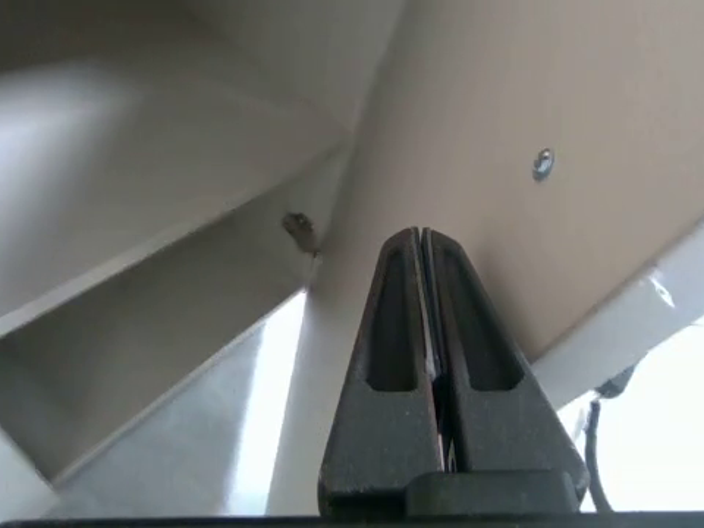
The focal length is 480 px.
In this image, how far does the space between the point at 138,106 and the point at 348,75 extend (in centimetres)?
18.8

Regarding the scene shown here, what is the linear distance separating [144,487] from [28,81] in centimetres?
49.5

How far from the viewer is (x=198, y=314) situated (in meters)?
0.614

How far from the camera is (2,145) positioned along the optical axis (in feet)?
1.179

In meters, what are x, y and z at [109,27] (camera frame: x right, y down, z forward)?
(-0.238, -0.234, 0.488)

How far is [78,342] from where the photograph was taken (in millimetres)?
547

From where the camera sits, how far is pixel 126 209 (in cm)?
35.9

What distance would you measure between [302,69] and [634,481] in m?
0.907

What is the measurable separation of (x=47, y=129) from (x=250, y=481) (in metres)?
0.518

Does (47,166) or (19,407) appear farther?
(19,407)

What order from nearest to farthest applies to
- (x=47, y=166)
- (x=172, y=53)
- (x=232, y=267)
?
1. (x=47, y=166)
2. (x=172, y=53)
3. (x=232, y=267)

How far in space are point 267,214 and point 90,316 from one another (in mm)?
238

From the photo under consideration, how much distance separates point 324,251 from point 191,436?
1.113ft

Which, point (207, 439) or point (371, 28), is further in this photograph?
point (207, 439)

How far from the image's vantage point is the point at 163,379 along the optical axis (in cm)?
56.0

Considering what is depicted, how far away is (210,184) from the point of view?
398 millimetres

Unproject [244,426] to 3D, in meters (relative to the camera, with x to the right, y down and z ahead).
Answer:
(-0.158, 0.241, 0.718)

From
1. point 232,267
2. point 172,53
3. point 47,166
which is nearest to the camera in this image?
point 47,166

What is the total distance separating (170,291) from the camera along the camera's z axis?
61.5 centimetres

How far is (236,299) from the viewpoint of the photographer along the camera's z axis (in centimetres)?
64.3

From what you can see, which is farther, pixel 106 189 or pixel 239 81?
pixel 239 81

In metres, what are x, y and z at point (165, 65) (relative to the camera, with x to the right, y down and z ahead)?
(-0.179, -0.191, 0.473)

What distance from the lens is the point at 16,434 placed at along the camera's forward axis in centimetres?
48.5
